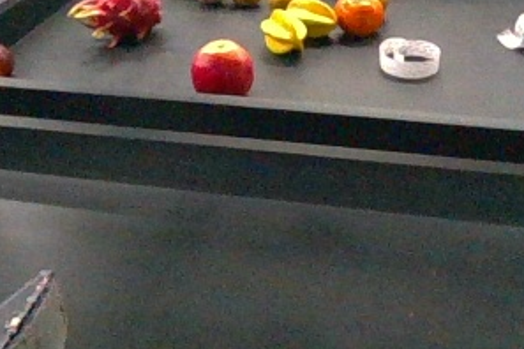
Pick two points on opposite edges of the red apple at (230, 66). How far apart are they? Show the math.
Physical span ≈ 9.3 cm
Endpoints: (191, 66), (253, 66)
Span in pixels = 253 - 191 = 62 px
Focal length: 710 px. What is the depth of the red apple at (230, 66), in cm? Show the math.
Distance = focal length × physical span / span in pixels = 710 × 9.3 / 62 = 106.5 cm
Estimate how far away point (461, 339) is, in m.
0.656
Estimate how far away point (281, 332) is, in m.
0.670
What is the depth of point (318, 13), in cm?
127.9
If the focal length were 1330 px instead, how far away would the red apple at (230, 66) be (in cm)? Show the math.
Distance = focal length × physical span / span in pixels = 1330 × 9.3 / 62 = 199.5 cm
